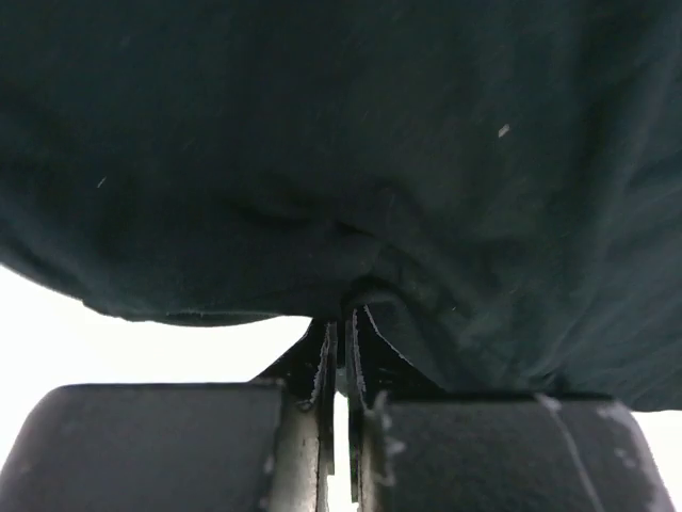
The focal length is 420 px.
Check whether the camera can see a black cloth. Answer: Yes.
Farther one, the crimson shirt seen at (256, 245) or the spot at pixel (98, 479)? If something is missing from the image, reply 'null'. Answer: null
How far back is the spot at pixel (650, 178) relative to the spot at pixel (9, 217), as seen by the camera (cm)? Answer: 3.2 cm.
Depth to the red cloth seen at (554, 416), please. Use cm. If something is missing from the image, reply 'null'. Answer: null
